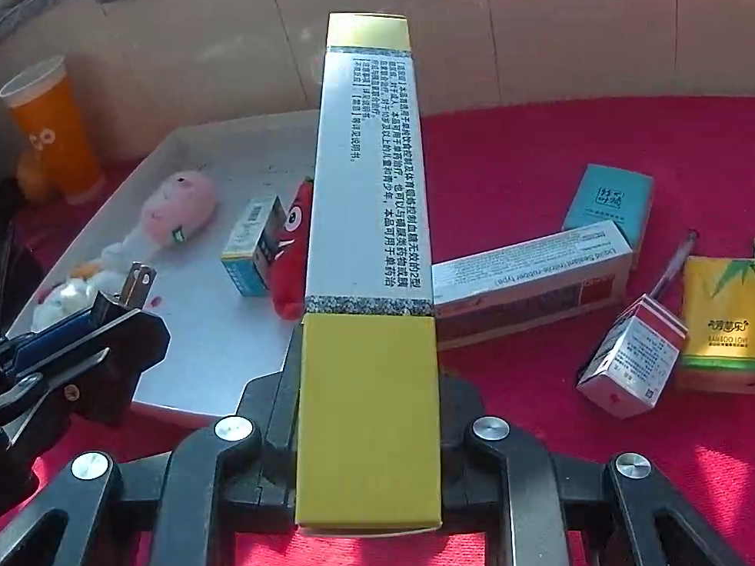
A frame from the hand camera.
The span of the yellow medicine box from edge to edge is 20 millimeters.
Looking at the yellow medicine box and the yellow carton, the one further back is the yellow carton.
